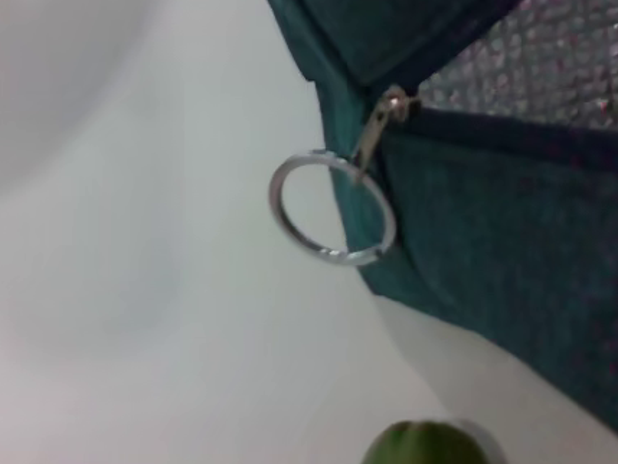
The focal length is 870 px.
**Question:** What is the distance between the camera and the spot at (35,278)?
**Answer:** 29.7 centimeters

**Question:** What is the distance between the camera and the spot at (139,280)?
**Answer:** 29.2 centimeters

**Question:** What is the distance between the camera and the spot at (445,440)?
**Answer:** 23.5 centimeters

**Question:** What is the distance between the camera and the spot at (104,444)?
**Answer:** 27.8 centimeters

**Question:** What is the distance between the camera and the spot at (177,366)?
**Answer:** 28.2 centimeters

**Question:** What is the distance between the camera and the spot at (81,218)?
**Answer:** 30.2 centimeters

